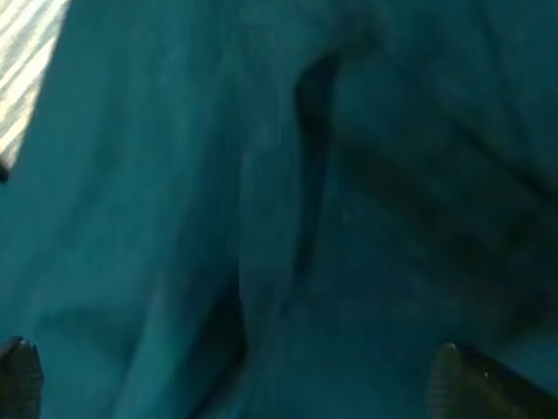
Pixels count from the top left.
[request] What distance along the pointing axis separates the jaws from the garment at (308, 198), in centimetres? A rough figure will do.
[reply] 8 cm
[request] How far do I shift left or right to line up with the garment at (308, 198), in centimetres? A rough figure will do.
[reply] right: 2 cm
